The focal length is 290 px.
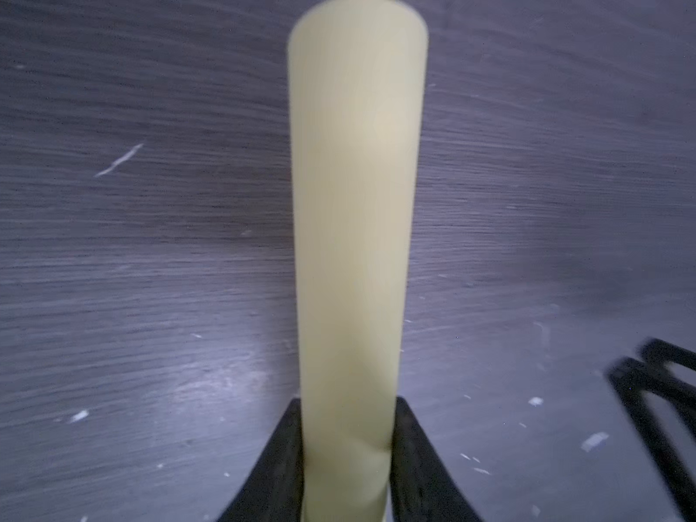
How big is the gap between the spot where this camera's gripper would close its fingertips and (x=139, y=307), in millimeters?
110

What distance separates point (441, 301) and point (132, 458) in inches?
7.63

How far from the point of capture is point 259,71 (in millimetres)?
137

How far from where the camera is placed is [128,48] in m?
0.12

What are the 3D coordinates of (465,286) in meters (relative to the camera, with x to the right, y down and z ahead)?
(0.081, 0.016, 0.204)

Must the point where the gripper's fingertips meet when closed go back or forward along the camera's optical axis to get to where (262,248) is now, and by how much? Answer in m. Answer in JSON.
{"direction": "forward", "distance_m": 0.057}

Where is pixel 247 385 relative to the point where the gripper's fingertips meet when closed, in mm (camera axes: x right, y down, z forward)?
(-54, 17, 69)

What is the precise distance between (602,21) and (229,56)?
10.04 inches

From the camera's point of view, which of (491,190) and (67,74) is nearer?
(67,74)

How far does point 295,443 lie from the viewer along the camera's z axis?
2.96 inches

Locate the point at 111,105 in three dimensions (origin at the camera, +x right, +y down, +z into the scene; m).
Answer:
(-0.102, -0.062, 0.121)

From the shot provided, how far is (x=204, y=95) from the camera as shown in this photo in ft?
0.43

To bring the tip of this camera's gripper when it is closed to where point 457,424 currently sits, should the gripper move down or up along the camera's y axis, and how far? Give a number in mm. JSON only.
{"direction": "down", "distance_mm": 67}

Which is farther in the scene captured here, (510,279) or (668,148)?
(668,148)

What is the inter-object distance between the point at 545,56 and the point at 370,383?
0.768 feet

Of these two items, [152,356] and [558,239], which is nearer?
[152,356]

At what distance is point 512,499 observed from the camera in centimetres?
26.5

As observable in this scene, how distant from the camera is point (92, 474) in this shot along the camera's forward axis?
146 millimetres

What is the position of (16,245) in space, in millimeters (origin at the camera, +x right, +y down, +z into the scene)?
(-139, -6, 119)

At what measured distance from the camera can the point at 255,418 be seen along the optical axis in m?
0.17

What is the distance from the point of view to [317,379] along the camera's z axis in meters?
0.07

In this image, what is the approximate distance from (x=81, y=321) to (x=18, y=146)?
72 mm

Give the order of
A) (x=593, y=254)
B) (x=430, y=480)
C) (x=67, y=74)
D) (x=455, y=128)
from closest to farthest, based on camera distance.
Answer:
(x=430, y=480)
(x=67, y=74)
(x=455, y=128)
(x=593, y=254)

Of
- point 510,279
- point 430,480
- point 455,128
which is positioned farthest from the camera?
point 510,279

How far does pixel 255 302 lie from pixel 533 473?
0.29 m

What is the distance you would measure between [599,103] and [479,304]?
0.17m

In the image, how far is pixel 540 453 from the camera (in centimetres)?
26.7
